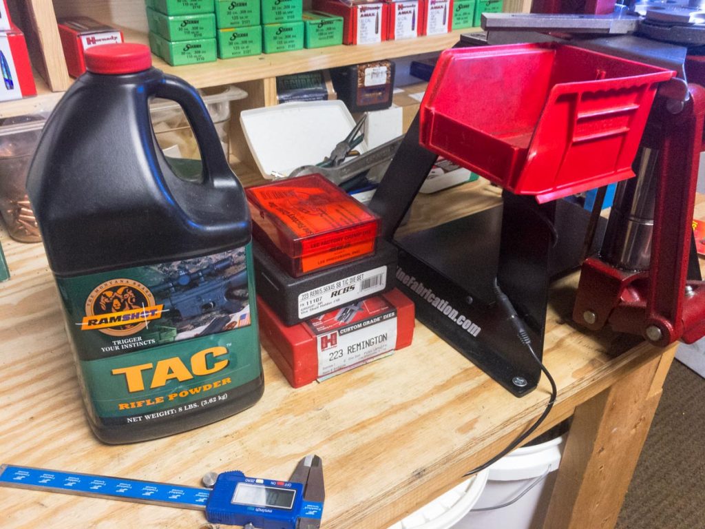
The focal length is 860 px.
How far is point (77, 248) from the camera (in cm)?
62.1
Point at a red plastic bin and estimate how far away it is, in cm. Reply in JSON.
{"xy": [540, 114], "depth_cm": 72.5}
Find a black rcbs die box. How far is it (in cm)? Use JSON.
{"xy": [322, 284], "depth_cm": 75.7}
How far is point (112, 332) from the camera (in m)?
0.66
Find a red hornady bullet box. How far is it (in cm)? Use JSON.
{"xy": [338, 336], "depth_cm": 75.7}
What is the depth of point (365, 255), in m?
0.78
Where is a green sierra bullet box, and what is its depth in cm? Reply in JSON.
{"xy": [182, 25], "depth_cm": 101.9}
